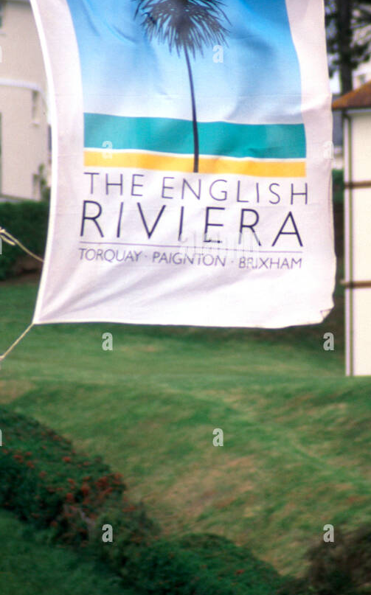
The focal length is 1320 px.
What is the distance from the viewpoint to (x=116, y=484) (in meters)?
28.6

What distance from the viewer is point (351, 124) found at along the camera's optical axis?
46.6 metres

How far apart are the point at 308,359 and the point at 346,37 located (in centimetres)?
1265

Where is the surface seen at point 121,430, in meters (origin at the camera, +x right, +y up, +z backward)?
(-1.60, -3.32, -33.13)

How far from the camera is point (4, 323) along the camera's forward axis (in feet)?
173

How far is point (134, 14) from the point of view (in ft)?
39.8

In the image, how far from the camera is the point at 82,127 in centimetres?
1146

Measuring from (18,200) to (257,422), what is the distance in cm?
3306

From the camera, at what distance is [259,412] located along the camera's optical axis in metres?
35.0

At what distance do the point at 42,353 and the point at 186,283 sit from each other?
115 feet

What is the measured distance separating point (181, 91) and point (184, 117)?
25 centimetres

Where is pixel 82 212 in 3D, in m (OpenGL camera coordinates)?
(-0.89, 0.73, -11.40)

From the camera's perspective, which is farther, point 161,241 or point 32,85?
point 32,85

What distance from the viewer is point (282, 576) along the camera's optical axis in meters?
24.9

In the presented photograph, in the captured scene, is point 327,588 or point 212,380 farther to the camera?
point 212,380

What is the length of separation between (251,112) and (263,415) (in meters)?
22.7

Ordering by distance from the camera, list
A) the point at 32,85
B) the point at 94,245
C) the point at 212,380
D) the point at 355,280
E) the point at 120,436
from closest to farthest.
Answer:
the point at 94,245, the point at 120,436, the point at 212,380, the point at 355,280, the point at 32,85

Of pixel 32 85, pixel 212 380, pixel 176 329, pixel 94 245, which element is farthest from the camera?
pixel 32 85

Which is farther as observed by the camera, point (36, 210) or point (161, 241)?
point (36, 210)

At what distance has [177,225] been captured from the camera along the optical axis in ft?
39.3

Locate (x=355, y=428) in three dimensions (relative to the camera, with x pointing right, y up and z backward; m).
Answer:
(4.27, -3.29, -33.01)

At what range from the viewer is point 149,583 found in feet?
82.8

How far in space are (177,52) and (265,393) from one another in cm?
2490
